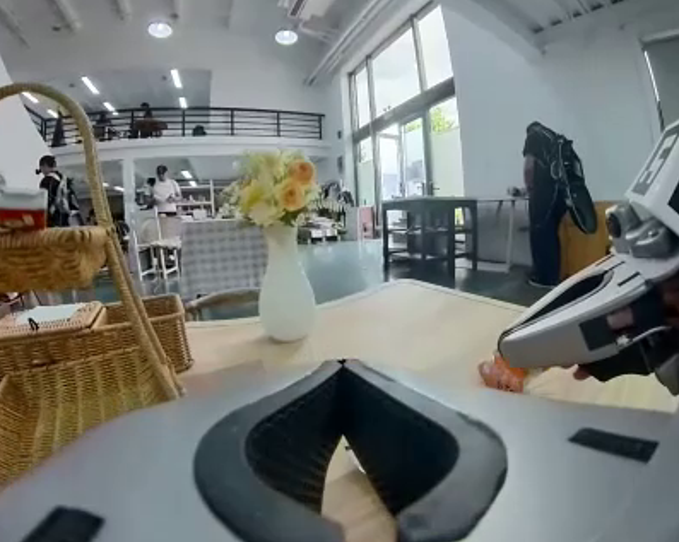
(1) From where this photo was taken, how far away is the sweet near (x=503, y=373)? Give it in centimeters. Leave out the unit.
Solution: 26
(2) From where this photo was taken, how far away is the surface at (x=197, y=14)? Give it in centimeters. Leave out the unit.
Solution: 337
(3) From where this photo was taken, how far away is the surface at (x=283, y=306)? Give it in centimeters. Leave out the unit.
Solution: 43
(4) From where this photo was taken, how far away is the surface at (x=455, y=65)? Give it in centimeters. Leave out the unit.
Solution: 275
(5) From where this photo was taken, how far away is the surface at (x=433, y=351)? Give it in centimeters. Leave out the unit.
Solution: 39
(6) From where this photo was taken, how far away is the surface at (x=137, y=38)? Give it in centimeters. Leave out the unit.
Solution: 313
